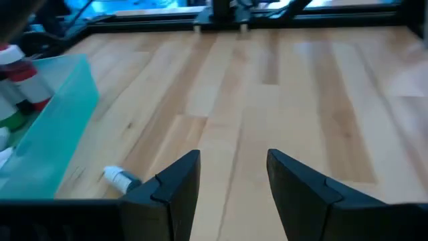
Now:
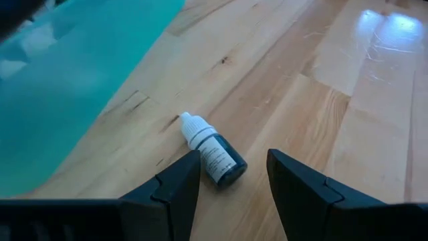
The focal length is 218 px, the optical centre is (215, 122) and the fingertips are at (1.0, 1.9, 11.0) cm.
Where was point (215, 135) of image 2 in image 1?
[121, 172]
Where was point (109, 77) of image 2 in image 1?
[57, 165]
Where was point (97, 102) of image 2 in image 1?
[53, 181]
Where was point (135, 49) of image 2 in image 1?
[70, 142]
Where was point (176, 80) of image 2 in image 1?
[101, 150]
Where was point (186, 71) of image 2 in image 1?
[106, 142]
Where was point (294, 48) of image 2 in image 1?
[174, 98]
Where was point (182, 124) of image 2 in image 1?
[105, 174]
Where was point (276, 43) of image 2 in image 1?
[162, 100]
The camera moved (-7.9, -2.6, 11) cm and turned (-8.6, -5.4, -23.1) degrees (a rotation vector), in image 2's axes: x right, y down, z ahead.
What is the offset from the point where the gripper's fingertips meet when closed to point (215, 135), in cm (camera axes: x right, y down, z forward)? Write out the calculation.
In image 1: (121, 172)
Lens distortion: small
Without the rotation = (121, 172) rotated by (8.6, 5.4, 23.1) degrees = (140, 103)
Parallax in x = 140 − 215 = -75 px
Pixels from centre = 140 − 215 = -75 px
Depth = (focal length × move right − pixels from centre × move ahead) ÷ parallax = (218 × (-7.9) − (-75) × 11) ÷ (-75) = (-1722.2 − (-825)) ÷ (-75) = -897.2 ÷ (-75) = 12.0 cm
Right of the camera = (x − centre x) × depth ÷ focal length = (215 − 215) × 12.0 ÷ 218 = 0.0 cm
Down from the camera = (y − centre y) × depth ÷ focal length = (135 − 122) × 12.0 ÷ 218 = 0.7 cm
From the fingertips = (right, down, depth) − fingertips = (0.0, 0.7, 12.0) − (1.0, 1.9, 11.0) = (-1.0, -1.2, 1.0) cm
Would closing now pinch that exact spot? maybe
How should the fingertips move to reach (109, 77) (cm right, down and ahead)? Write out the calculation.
In image 1: (57, 165)
Lens distortion: small, but the point shifts too little to triangulate reliably
Estimated depth ≈ 13.8 cm
Right of the camera = (x − centre x) × depth ÷ focal length = (109 − 215) × 13.8 ÷ 218 = -6.7 cm
Down from the camera = (y − centre y) × depth ÷ focal length = (77 − 122) × 13.8 ÷ 218 = -2.8 cm
From the fingertips = (right, down, depth) − fingertips = (-6.7, -2.8, 13.8) − (1.0, 1.9, 11.0) = (-7.7, -4.7, 2.8) cm
Would closing now pinch that exact spot? no
